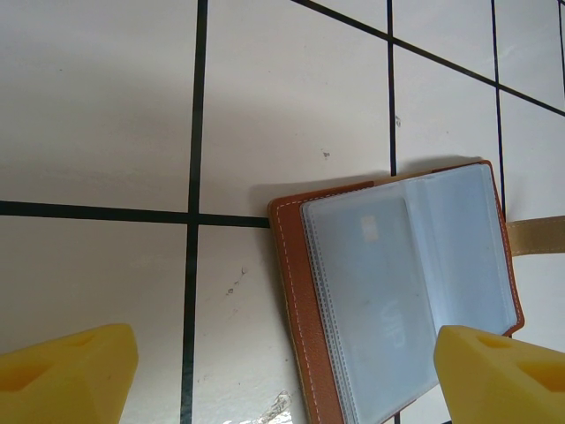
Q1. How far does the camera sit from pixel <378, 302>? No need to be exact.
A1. 15 centimetres

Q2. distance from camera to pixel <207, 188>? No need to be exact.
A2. 13 centimetres

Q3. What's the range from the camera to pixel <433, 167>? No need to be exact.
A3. 19 centimetres

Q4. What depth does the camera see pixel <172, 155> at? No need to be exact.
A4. 12 centimetres

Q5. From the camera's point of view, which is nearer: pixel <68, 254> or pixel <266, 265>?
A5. pixel <68, 254>

